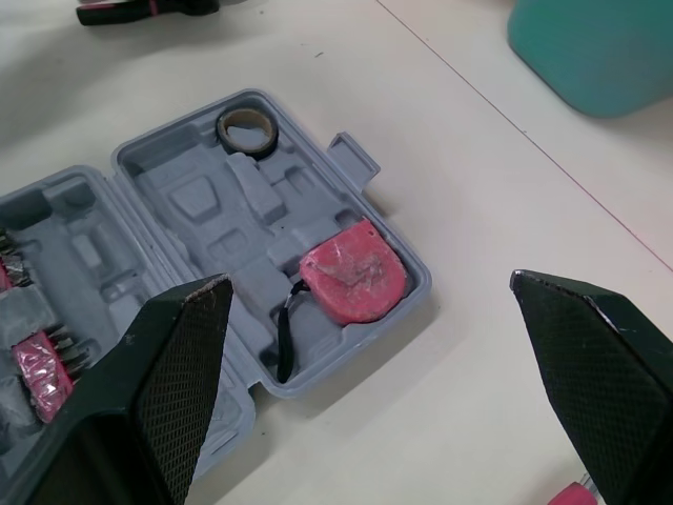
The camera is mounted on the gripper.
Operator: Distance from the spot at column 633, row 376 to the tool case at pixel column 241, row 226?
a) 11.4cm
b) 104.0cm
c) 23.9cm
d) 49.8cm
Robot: c
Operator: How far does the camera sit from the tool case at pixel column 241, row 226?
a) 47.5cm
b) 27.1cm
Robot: b
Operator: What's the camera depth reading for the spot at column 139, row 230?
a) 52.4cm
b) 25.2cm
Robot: b
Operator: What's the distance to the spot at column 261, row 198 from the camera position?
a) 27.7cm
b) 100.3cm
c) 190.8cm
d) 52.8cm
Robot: a
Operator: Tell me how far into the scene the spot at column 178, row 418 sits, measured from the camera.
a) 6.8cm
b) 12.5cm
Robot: a
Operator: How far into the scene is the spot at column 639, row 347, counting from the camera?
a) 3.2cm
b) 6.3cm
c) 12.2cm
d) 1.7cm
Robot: b
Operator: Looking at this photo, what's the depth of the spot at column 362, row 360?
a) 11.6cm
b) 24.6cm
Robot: b
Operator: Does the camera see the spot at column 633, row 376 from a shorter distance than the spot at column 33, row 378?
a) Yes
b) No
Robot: a
